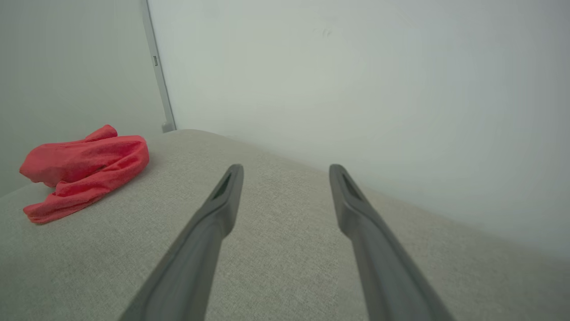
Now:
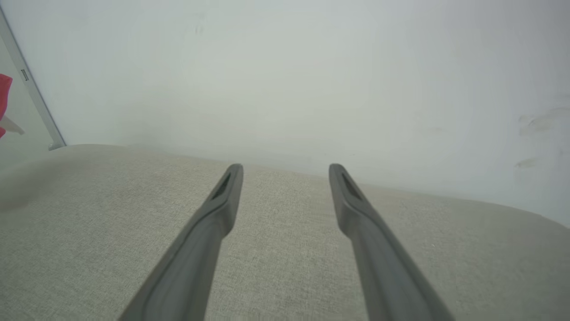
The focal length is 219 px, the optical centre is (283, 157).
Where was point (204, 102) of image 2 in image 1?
[313, 108]
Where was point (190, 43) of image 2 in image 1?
[314, 47]
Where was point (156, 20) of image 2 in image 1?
[284, 21]
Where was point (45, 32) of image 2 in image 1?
[179, 25]
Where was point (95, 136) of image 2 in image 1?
[202, 123]
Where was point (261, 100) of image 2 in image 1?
[378, 114]
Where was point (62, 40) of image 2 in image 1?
[192, 34]
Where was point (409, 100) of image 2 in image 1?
out of view
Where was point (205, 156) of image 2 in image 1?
[298, 160]
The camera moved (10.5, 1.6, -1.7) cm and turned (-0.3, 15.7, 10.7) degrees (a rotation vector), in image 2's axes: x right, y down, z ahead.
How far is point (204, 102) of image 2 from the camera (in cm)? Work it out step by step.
Same point in image 1: (313, 108)
Lens distortion: small
Corrected for the turn = (313, 108) rotated by (0.3, -15.7, -10.7) degrees = (243, 107)
Disparity in x = 243 − 204 = 39 px
Pixels from centre = 243 − 283 = -40 px
Depth = (focal length × move right − pixels from centre × move ahead) / disparity = (219 × 10.5 − (-40) × (-1.7)) / 39 = (2299.5 − 68) / 39 = 2231.5 / 39 = 57.2 cm
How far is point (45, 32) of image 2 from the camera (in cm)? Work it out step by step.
Same point in image 1: (179, 25)
Lens distortion: too large to triangulate
Depth ≈ 60.6 cm
